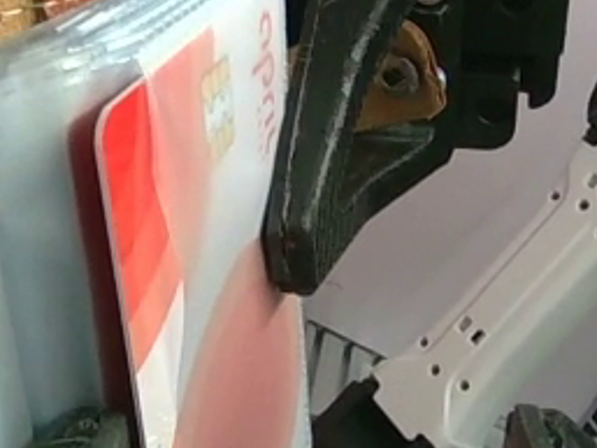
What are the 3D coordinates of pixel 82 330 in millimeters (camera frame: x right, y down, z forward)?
(-20, 10, 86)

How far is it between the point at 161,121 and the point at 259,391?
0.173 feet

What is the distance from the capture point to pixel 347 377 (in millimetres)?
822

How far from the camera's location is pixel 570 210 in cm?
48.4

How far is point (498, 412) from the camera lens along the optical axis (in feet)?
1.66

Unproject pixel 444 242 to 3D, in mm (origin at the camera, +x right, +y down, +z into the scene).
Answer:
(131, 15, 821)

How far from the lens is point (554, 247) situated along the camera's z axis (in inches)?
19.09

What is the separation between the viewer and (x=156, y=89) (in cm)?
8.5

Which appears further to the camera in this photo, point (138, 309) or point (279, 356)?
point (279, 356)

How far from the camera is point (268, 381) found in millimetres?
133

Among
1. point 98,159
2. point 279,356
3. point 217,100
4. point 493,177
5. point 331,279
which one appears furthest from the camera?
point 331,279

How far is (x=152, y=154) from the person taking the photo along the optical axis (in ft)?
0.28

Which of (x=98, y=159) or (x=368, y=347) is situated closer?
(x=98, y=159)

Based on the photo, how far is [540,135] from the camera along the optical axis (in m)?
0.77

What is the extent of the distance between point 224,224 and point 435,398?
41.3 centimetres

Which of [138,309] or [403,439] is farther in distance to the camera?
[403,439]

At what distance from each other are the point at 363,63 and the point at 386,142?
0.04 meters

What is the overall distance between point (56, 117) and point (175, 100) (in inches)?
0.64

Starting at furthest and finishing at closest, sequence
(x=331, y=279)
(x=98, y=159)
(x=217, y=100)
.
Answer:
1. (x=331, y=279)
2. (x=217, y=100)
3. (x=98, y=159)

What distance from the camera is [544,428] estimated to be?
0.289 feet

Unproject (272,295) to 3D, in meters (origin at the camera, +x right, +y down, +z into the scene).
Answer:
(-0.004, 0.010, 0.130)
